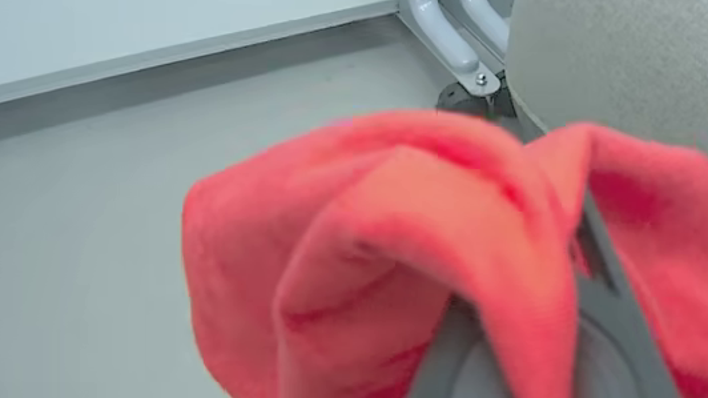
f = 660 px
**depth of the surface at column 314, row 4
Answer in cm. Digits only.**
80.8

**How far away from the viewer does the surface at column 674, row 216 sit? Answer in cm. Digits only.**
10.9

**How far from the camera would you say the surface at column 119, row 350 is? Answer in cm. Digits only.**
62.0

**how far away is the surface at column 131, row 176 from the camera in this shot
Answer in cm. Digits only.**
75.6

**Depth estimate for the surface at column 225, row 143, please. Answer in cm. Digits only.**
78.2

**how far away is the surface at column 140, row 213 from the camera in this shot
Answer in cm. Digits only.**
72.2

